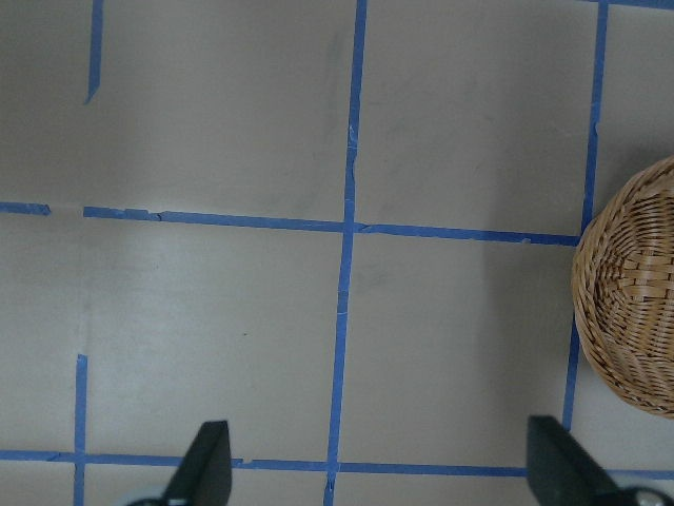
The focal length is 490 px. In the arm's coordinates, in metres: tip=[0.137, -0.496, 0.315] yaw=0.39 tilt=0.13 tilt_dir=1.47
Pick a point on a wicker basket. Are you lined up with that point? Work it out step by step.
Wicker basket: at (632, 286)
Spot straight below the gripper: (333, 312)
Gap right in the picture ≈ 0.293 m
Gap up in the picture ≈ 0.020 m
Picture right, in the arm's axes = (cos(yaw), sin(yaw)) = (cos(0.39), sin(0.39)) = (0.925, 0.380)
Picture up, in the arm's axes = (-sin(yaw), cos(yaw)) = (-0.380, 0.925)
Move = gap right × picture right + gap up × picture up = 0.293 × (0.925, 0.380) + 0.020 × (-0.380, 0.925) = (0.263, 0.130) m
Target = tip + move = (0.137, -0.496) + (0.263, 0.130) = (0.400, -0.366) m
Distance to move = √(0.263² + 0.130²) = 0.293 m
Lined up (within 0.02 m)? 0.293 ≥ 0.02, so no
